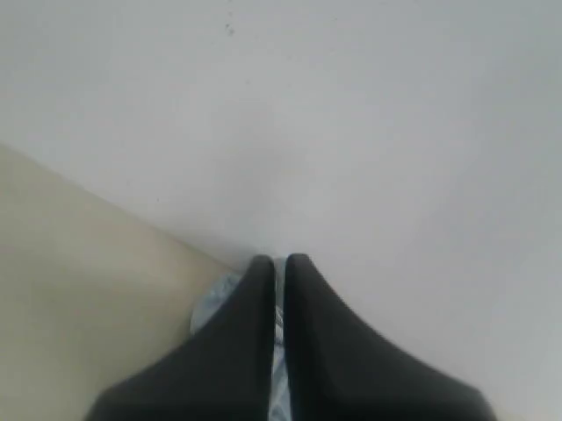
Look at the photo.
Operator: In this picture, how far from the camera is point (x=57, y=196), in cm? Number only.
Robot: 60.5
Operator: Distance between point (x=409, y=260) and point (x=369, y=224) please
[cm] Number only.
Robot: 9.5
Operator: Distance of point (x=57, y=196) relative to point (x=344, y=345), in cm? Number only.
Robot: 62.1
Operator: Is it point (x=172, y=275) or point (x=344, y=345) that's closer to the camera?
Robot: point (x=344, y=345)
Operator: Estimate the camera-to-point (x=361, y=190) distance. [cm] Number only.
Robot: 64.2
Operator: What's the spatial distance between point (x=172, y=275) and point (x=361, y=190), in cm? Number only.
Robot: 30.3
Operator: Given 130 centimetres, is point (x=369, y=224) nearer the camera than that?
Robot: yes
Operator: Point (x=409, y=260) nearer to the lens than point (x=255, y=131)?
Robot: no
